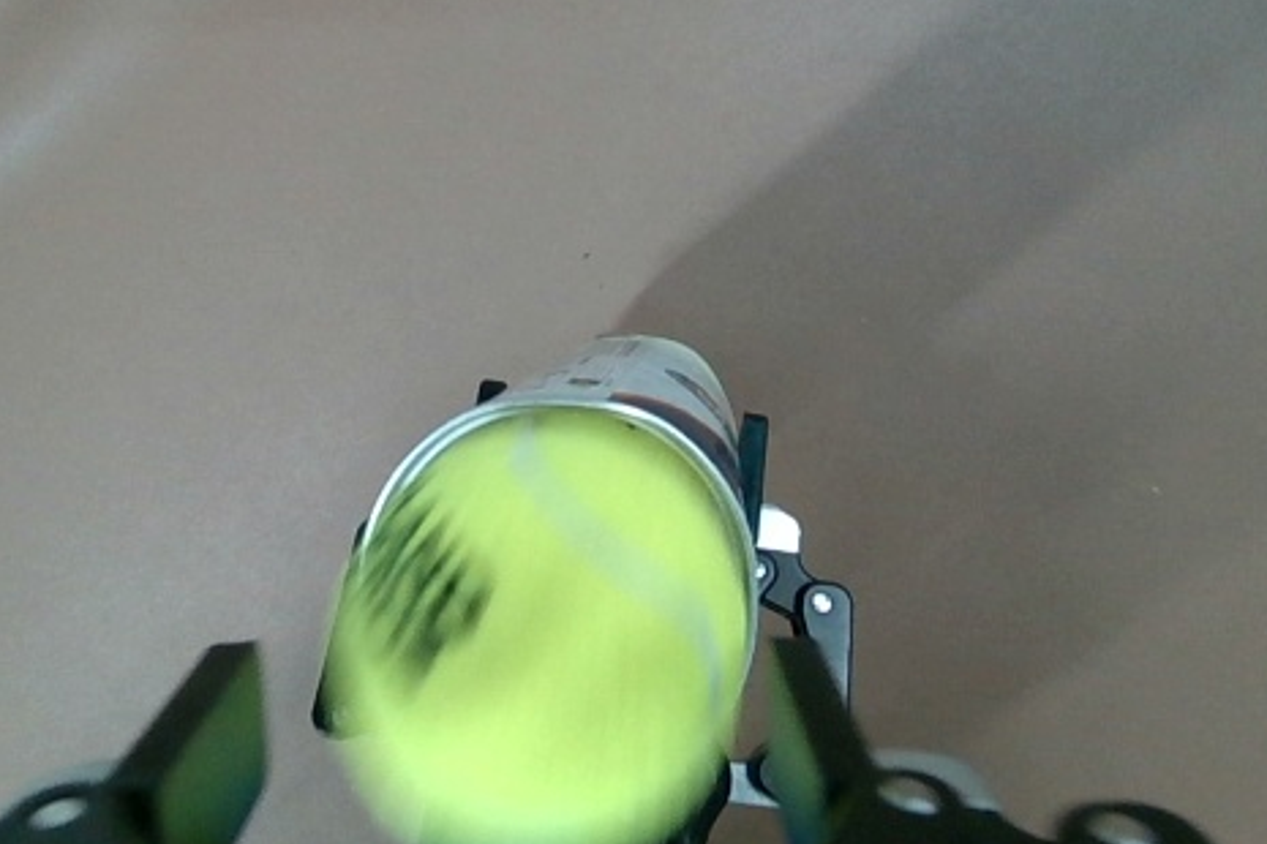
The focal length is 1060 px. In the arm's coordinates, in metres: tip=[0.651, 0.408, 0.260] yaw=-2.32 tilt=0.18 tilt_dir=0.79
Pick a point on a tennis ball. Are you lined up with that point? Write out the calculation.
Tennis ball: pixel (543, 633)
Where the gripper would land: (514, 673)
Gap right in the image ≈ 0.006 m
Gap up in the image ≈ 0.011 m
Image right, in the arm's axes = (cos(yaw), sin(yaw)) = (cos(-2.32), sin(-2.32)) = (-0.681, -0.732)
Image up, in the arm's axes = (-sin(yaw), cos(yaw)) = (0.732, -0.681)
Move = gap right · image right + gap up · image up = 0.006 · (-0.681, -0.732) + 0.011 · (0.732, -0.681) = (0.004, -0.012) m
Target = tip + move = (0.651, 0.408) + (0.004, -0.012) = (0.655, 0.396) m
Length of the move = √(0.004² + (-0.012)²) = 0.013 m
Lined up (within 0.02 m)? 0.013 < 0.02, so yes
